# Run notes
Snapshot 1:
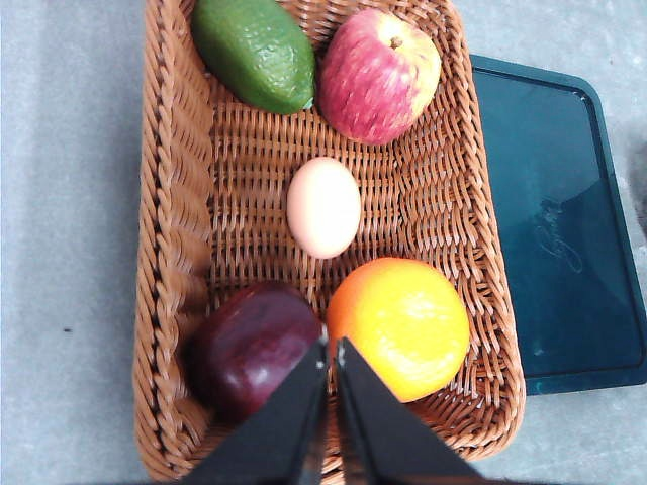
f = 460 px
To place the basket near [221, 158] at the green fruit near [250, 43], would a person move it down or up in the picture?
up
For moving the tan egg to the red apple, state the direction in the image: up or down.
up
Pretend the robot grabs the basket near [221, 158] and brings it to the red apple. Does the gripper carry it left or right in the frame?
right
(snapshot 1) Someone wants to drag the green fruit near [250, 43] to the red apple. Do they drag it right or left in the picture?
right
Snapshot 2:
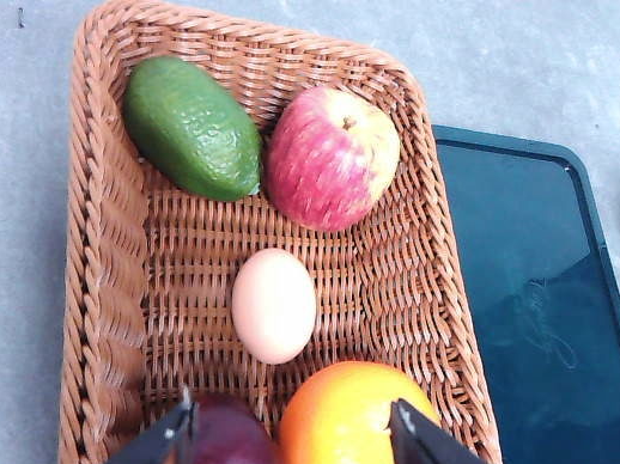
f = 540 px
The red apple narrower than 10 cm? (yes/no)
yes
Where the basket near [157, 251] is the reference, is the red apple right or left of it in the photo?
right
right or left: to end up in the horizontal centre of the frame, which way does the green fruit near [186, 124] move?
right
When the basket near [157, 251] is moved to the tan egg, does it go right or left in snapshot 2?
right
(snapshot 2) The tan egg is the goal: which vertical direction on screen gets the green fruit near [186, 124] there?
down
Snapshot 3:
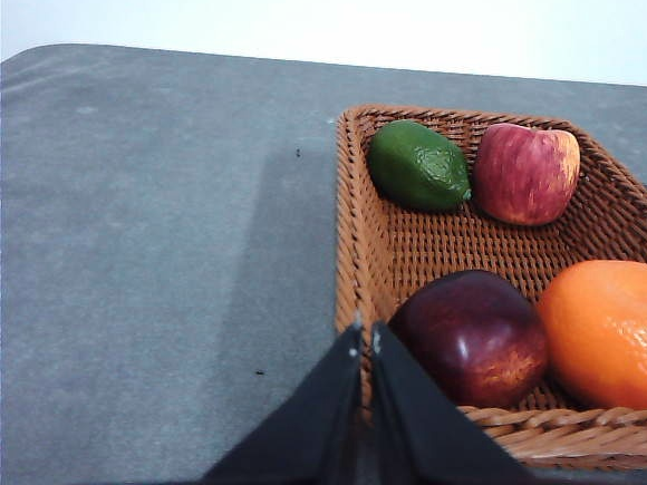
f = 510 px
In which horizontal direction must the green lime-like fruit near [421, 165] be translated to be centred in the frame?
left
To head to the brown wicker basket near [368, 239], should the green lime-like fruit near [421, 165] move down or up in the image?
down
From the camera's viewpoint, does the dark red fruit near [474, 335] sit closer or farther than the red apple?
closer
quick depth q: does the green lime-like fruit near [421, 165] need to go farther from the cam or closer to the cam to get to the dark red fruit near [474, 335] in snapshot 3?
closer
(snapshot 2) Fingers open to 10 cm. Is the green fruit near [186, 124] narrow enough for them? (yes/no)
yes
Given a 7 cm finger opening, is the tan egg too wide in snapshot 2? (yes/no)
no
